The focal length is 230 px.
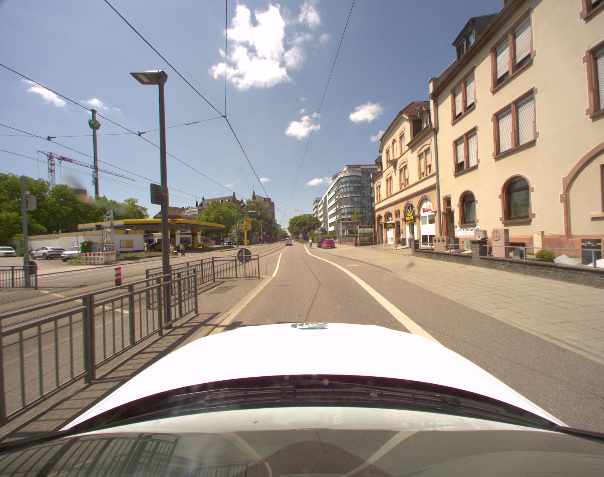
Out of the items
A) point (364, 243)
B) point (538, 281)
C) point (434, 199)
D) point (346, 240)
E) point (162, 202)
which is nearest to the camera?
point (162, 202)

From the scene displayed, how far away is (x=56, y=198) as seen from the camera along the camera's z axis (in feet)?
190

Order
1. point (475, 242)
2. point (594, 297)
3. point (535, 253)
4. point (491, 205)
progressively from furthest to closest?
point (491, 205)
point (475, 242)
point (535, 253)
point (594, 297)

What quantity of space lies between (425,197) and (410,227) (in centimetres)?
400

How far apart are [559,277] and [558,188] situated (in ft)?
16.3

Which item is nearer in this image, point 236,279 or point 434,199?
point 236,279

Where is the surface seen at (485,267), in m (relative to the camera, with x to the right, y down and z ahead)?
(6.71, 1.12, 8.49)

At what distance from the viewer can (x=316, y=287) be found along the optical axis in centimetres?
696

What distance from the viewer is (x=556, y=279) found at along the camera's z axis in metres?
6.01

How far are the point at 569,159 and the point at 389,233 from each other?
1955 centimetres

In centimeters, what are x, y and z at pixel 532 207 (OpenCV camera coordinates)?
(972, -125, 970)

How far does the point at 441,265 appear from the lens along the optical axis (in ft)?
31.8

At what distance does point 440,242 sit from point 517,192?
424cm

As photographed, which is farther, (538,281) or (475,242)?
(475,242)

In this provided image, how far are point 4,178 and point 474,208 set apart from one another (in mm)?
88044

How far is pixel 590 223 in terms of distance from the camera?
25.6 feet

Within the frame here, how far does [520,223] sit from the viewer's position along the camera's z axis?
406 inches

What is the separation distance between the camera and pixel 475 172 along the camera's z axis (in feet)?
42.4

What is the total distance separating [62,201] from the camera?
57.8m

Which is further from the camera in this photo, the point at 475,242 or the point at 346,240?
the point at 346,240

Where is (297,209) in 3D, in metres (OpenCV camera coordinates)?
(-1.99, -6.32, 51.33)

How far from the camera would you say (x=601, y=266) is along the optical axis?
221 inches

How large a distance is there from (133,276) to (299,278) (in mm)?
9096
